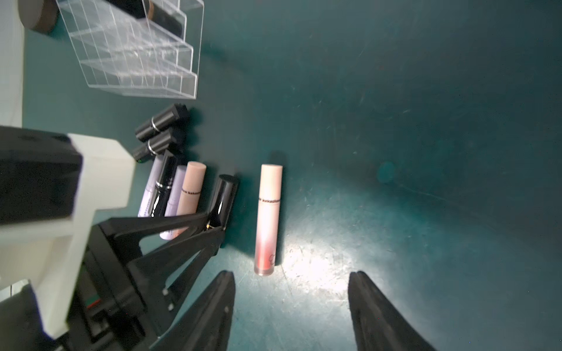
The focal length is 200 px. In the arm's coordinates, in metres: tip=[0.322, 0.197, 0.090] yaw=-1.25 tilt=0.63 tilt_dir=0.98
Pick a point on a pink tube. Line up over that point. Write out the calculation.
Pink tube: pixel (272, 171)
Where the gripper would land: (326, 237)
Gap right in the image ≈ -0.045 m
Gap up in the image ≈ 0.053 m
Image right, in the arm's axes = (cos(yaw), sin(yaw)) = (cos(-1.25), sin(-1.25)) = (0.315, -0.949)
Image up, in the arm's axes = (-sin(yaw), cos(yaw)) = (0.949, 0.315)
Move = gap right × image right + gap up × image up = -0.045 × (0.315, -0.949) + 0.053 × (0.949, 0.315) = (0.036, 0.059) m
Goal = tip + move = (0.322, 0.197) + (0.036, 0.059) = (0.358, 0.256) m
Distance to move = √(0.036² + 0.059²) = 0.069 m
Lined up before the move (within 0.02 m)? 0.069 ≥ 0.02, so no
